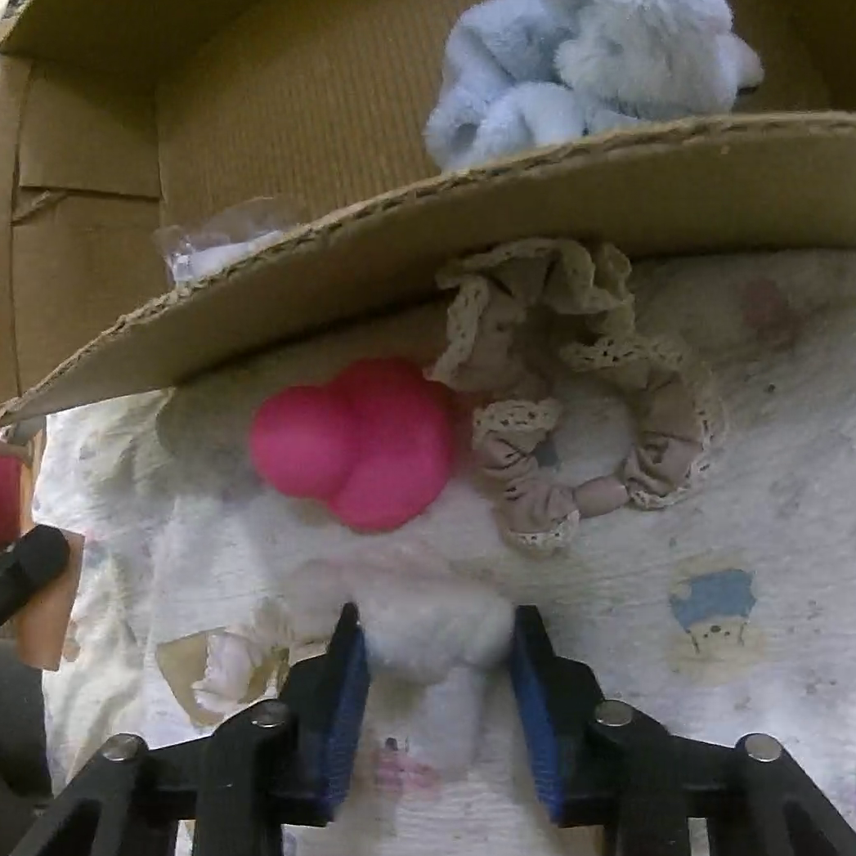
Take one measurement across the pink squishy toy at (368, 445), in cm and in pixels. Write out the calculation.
Actual size ≈ 5.0 cm
Endpoints: (249, 445), (453, 445)
Apparent size = 453 - 249 = 204 px
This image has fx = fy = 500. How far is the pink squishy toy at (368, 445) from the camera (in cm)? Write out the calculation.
Depth = focal length · actual size / apparent size = 500 · 5.0 / 204 = 12.3 cm
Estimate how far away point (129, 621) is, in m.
0.203
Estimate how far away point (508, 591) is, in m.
0.124
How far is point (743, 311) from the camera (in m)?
0.099
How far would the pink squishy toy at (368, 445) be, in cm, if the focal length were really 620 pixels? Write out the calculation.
Depth = focal length · actual size / apparent size = 620 · 5.0 / 204 = 15.2 cm
